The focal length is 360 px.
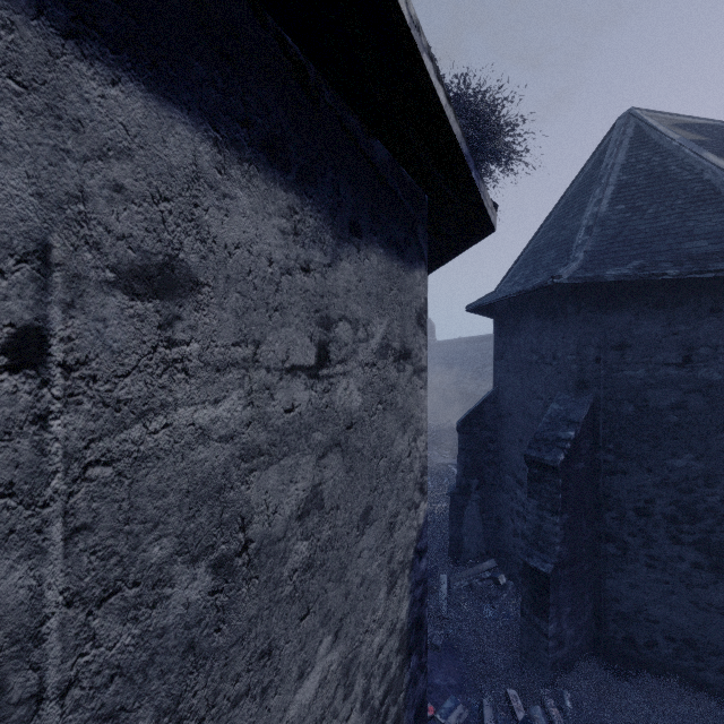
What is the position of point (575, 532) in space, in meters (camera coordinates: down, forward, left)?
(3.05, 6.48, -3.82)

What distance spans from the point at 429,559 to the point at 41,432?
10.7 m

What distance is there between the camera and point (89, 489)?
104 centimetres

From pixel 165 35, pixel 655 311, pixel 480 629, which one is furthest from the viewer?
pixel 480 629

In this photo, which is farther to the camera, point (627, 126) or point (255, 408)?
point (627, 126)

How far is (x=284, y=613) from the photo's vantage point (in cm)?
174

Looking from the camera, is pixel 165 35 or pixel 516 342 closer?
pixel 165 35

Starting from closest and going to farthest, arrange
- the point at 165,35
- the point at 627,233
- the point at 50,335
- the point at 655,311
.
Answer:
the point at 50,335, the point at 165,35, the point at 655,311, the point at 627,233

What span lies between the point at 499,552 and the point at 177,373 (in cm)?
1049

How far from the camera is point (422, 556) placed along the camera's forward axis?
334 centimetres

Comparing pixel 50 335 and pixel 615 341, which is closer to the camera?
pixel 50 335

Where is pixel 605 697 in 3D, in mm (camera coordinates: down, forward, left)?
(5436, 5867, -3951)

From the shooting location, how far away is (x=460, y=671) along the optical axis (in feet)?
22.2

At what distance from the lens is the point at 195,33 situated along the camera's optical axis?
1.33 m

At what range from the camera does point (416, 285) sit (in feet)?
10.5

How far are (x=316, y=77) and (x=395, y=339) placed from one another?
1695 mm

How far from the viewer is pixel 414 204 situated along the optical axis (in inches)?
125

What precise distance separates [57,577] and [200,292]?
0.94 meters

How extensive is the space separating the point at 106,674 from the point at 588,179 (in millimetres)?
10816

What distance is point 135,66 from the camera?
1143 millimetres

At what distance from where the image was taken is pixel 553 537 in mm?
6285

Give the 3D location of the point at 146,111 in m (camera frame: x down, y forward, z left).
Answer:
(-0.81, 1.17, 0.70)

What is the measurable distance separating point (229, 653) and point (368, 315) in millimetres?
1881
